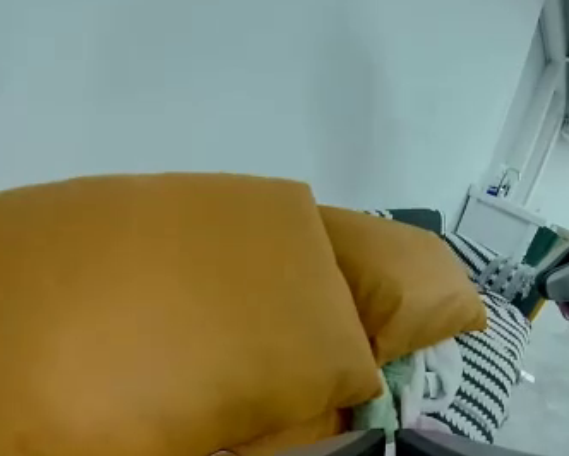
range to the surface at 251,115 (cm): 55.5
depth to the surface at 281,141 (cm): 61.2
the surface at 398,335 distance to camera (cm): 39.8
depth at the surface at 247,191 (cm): 41.3
